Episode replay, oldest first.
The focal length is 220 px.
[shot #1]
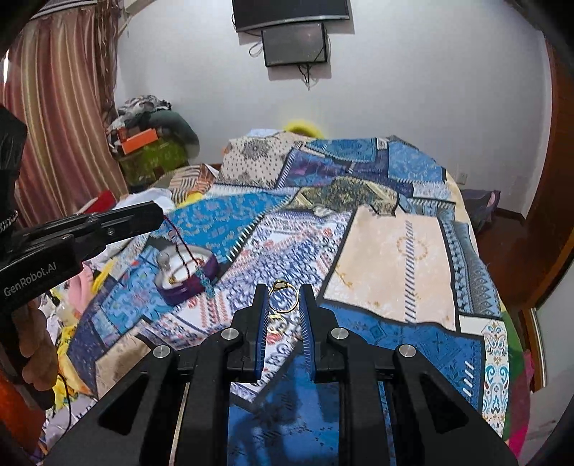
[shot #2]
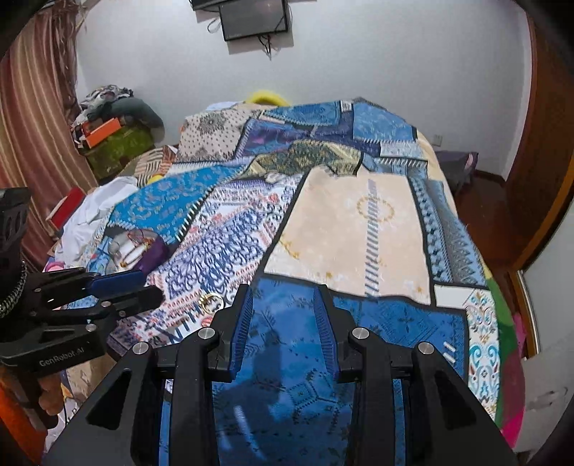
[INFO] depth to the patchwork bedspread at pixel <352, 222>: 0.26 meters
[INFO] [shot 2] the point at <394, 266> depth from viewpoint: 0.20 meters
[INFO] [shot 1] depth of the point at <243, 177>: 0.67 meters
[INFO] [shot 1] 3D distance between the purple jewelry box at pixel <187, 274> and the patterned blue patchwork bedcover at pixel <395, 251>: 0.30 meters
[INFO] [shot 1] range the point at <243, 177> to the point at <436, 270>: 0.58 meters
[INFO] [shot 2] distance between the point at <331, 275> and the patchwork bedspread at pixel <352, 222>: 0.09 meters
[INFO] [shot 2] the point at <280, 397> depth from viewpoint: 0.11 meters
